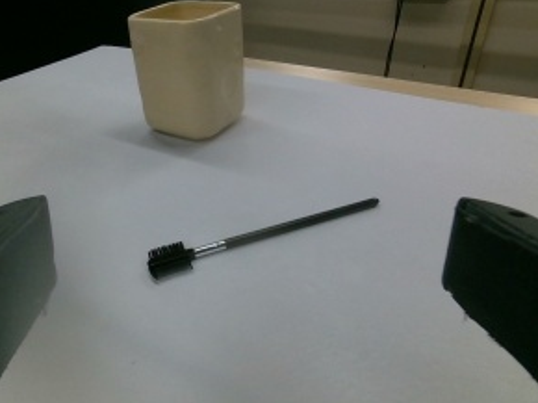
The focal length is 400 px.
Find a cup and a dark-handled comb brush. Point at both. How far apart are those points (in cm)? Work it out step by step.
Cup: pixel (186, 32), depth ~ 32.0 cm
Dark-handled comb brush: pixel (171, 257), depth ~ 24.8 cm
Gap across the image ~ 16.5 cm
Depth gap = 32.0 - 24.8 = 7.2 cm
Distance = sqrt(gap across the image**2 + depth gap**2) = sqrt(16.5**2 + 7.2**2) = 18.0 cm
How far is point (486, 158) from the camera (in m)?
0.316
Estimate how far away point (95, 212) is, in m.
0.300
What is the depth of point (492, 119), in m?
0.370
